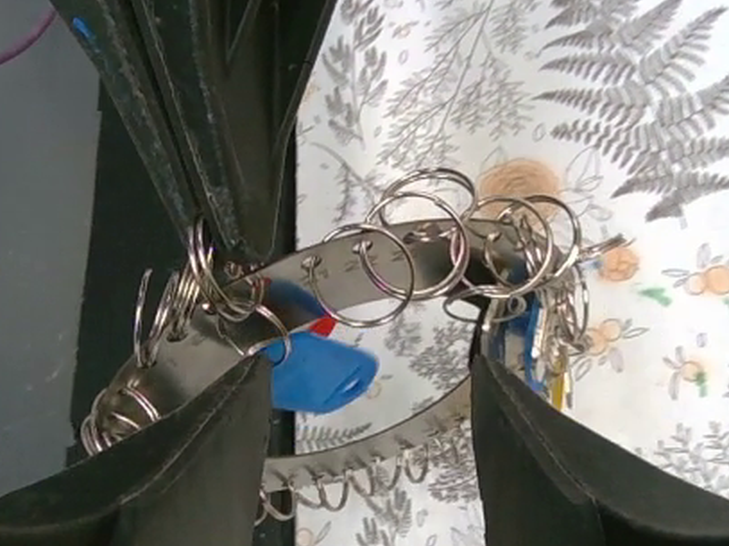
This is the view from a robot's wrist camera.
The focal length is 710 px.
The depth of the spot at pixel (633, 83) is 34.5 centimeters.
The scene depth at the spot at pixel (350, 68) is 39.5 centimeters.
The nearer to the camera, of the spot at pixel (244, 20) and the spot at pixel (33, 221), is the spot at pixel (244, 20).
The direct distance between the spot at pixel (33, 221) and the spot at pixel (110, 34) works out to 33.7 centimeters.
Between the spot at pixel (110, 34) and the spot at pixel (480, 543), the more distant from the lens is the spot at pixel (480, 543).
In this image, the depth of the spot at pixel (86, 301) is roughly 39.0 centimeters.
